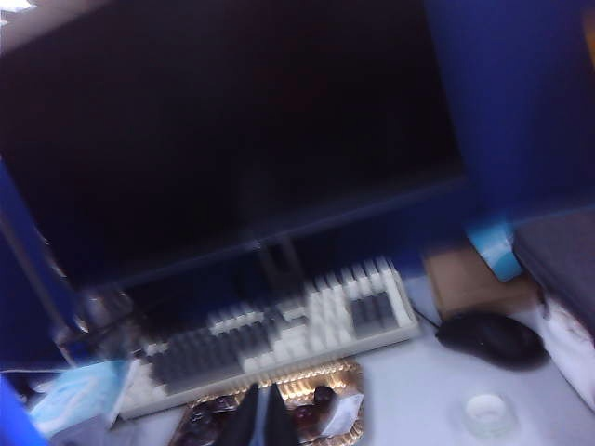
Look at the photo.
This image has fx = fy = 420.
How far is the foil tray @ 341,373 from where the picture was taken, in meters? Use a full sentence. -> Seen from the camera, the foil tray @ 341,373 lies at a depth of 0.528 meters.
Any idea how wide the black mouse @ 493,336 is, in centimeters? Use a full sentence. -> The span of the black mouse @ 493,336 from edge to edge is 5.3 centimeters.
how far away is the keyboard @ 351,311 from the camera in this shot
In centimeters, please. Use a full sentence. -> Along the camera's viewing axis, the keyboard @ 351,311 is 60.3 centimeters out.
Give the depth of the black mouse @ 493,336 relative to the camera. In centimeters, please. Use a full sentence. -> In camera coordinates, the black mouse @ 493,336 has a depth of 47.5 centimeters.
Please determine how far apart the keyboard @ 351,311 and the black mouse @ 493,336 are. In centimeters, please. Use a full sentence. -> As the crow flies, the keyboard @ 351,311 to the black mouse @ 493,336 is 19.2 centimeters.
